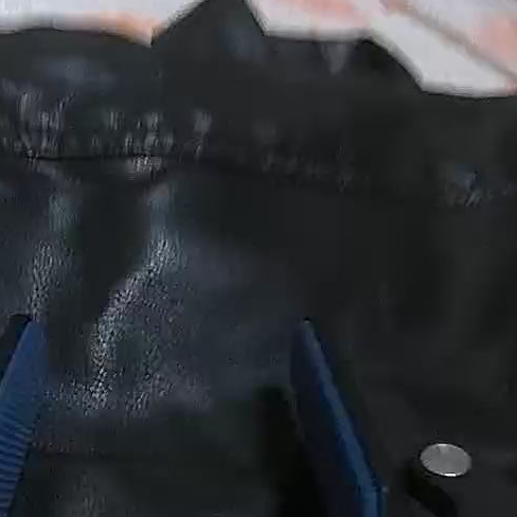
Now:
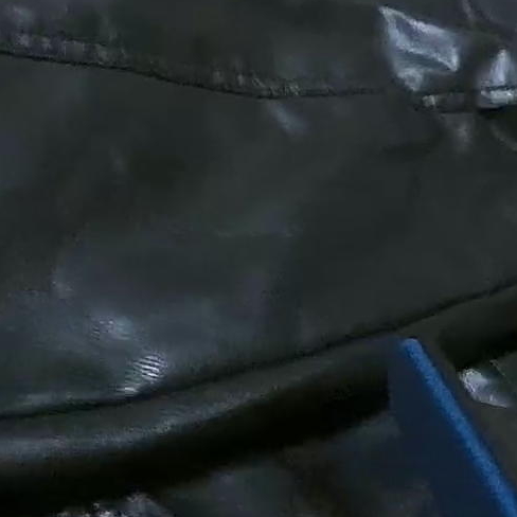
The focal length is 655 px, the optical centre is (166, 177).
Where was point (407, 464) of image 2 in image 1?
out of view
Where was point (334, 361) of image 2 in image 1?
out of view
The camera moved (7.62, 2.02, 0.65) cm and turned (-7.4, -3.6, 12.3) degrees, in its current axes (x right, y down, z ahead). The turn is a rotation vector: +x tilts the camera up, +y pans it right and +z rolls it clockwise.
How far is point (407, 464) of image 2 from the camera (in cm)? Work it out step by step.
Match in image 1: out of view, so can't triangulate
Depth: about 15.9 cm
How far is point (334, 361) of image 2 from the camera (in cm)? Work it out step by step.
Match in image 1: out of view, so can't triangulate
Depth: about 14.7 cm
